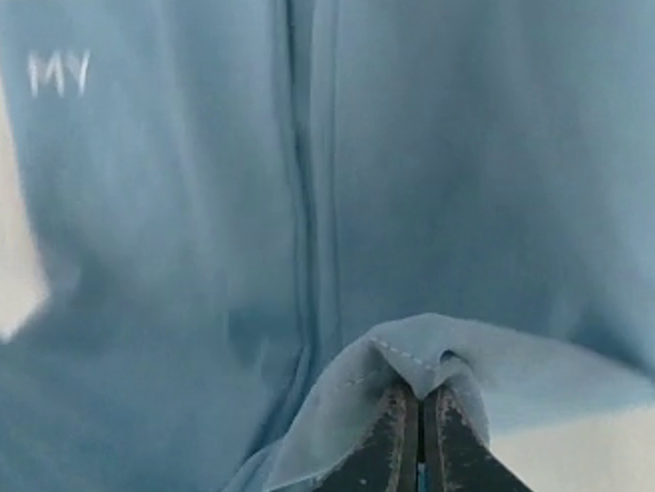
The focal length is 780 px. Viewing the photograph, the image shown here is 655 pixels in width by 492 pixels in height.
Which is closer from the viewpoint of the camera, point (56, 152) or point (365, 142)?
point (365, 142)

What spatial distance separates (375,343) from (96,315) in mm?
182

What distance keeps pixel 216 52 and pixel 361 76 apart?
0.05 meters

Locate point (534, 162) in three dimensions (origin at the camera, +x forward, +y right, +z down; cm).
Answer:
(22.1, 5.9, -2.4)

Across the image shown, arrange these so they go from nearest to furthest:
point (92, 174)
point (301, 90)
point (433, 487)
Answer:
point (433, 487) → point (301, 90) → point (92, 174)

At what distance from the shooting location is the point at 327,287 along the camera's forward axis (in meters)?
0.26

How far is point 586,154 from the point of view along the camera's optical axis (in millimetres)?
215

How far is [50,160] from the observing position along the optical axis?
12.51 inches

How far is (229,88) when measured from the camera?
0.27 m

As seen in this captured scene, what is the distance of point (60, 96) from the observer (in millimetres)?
309

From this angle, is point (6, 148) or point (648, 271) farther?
point (6, 148)

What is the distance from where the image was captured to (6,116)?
1.078 feet

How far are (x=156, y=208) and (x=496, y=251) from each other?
0.414ft

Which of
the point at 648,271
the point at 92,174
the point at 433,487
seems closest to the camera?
the point at 433,487

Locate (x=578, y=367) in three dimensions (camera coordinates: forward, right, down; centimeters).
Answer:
(21.5, 7.1, 3.4)

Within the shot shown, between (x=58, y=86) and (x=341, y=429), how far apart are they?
199 mm

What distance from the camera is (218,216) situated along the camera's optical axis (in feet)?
0.91

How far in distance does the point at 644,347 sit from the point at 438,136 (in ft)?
0.28

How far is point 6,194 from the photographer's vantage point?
0.34 meters

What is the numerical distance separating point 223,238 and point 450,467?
18.8 centimetres

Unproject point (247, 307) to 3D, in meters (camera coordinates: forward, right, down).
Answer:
(0.279, -0.027, 0.021)

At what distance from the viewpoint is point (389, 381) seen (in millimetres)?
156
